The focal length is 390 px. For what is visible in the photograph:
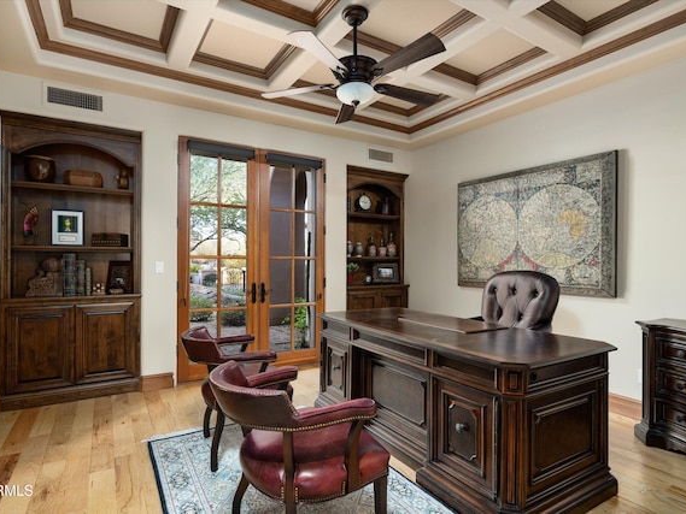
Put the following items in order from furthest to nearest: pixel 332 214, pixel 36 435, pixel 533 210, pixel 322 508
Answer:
pixel 332 214 > pixel 533 210 > pixel 36 435 > pixel 322 508

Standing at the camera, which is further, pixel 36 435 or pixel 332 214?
pixel 332 214

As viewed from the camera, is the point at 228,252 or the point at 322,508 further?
the point at 228,252

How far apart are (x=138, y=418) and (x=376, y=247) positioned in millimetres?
3776

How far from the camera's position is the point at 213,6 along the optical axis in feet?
8.68

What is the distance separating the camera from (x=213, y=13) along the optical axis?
8.97 feet

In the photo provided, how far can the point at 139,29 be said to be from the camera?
3.15 metres

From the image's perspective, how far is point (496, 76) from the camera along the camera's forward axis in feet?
13.0

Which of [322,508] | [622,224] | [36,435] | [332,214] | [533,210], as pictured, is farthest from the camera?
[332,214]

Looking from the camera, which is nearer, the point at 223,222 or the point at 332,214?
the point at 223,222

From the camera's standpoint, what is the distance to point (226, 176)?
4325mm

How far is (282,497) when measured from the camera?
1.56 m

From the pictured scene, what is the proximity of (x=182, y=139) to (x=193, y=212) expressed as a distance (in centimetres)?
77

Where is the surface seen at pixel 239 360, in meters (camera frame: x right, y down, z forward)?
(-0.76, 0.75, 2.82)

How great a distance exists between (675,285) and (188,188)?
4.46 metres

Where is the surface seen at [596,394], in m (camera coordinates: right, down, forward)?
(1.34, 0.73, 2.12)

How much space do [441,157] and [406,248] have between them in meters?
1.39

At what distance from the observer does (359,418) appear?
164cm

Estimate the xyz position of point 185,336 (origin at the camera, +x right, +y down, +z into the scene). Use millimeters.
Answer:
(-1077, 541, 2630)

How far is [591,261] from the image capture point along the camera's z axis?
3.62 metres

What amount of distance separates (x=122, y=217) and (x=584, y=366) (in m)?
4.20

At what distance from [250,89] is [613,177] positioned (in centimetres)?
350

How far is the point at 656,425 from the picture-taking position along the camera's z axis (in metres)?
2.82
